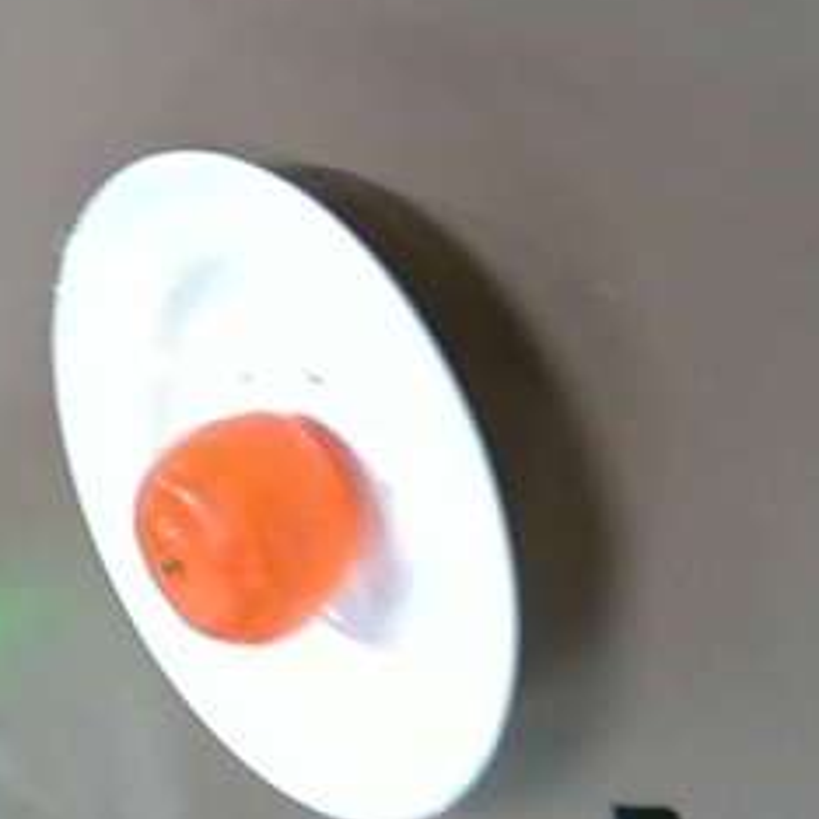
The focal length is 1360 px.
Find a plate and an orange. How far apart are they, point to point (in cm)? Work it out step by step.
Plate: pixel (414, 705), depth ≈ 39.9 cm
Orange: pixel (243, 523), depth ≈ 39.0 cm
Offset in the image plane ≈ 7.4 cm
Depth offset = 39.9 - 39.0 = 0.9 cm
Straight-line distance = sqrt(offset in the image plane^2 + depth offset^2) = sqrt(7.4^2 + 0.9^2) = 7.5 cm
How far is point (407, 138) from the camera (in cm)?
37.5
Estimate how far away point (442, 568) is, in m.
0.380
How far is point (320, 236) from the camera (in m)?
0.364
